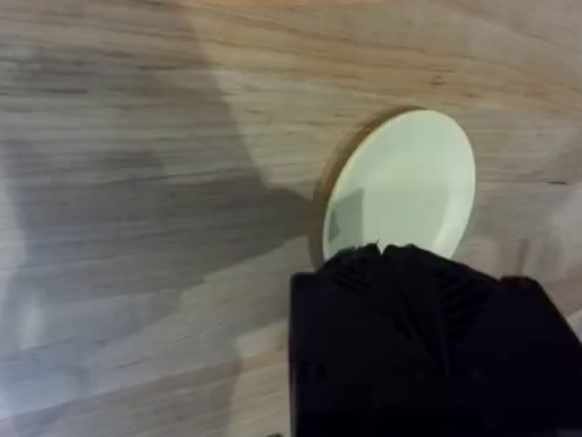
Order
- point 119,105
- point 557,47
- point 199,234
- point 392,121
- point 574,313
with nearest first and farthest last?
point 119,105, point 199,234, point 392,121, point 557,47, point 574,313

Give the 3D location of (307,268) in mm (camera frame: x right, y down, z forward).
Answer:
(8, 26, 228)

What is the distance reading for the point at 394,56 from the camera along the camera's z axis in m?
0.22

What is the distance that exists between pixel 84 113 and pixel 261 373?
155mm

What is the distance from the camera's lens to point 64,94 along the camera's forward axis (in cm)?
14.3

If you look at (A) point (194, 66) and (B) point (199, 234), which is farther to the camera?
(B) point (199, 234)

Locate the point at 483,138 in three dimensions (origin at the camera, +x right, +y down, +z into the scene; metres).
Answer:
(0.119, -0.049, 0.278)

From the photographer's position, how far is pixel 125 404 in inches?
7.58

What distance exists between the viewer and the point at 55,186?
15.0cm

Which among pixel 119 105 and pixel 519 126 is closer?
pixel 119 105

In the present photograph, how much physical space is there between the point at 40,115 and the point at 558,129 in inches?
13.05

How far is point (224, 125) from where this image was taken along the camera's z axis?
17.8 cm

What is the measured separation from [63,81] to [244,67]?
66mm

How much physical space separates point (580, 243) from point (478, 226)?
0.17 m

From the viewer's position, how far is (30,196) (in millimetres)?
147

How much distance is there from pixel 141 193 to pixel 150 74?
44 millimetres

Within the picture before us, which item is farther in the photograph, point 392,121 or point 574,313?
point 574,313

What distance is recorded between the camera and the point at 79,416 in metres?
0.18

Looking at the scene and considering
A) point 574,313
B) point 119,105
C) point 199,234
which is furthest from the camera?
point 574,313

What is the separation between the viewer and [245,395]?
232mm

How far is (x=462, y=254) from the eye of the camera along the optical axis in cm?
30.6

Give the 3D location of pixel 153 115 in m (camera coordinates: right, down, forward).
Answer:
(-0.051, -0.038, 0.161)
